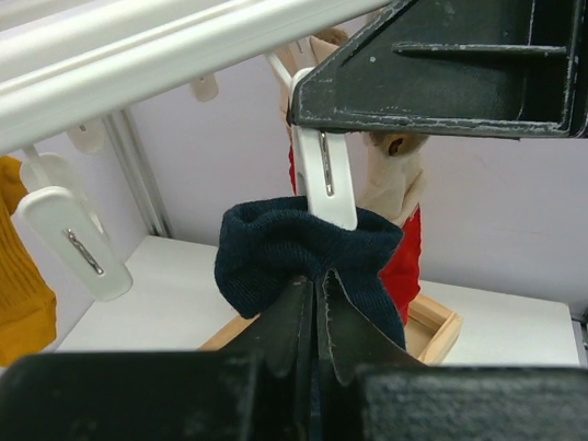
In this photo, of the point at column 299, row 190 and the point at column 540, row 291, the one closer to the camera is the point at column 299, row 190.
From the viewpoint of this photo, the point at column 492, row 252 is 0.599 m away.
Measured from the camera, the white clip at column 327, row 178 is 0.133 m away.
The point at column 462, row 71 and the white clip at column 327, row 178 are 0.051 m apart.
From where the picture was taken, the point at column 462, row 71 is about 0.125 m away.
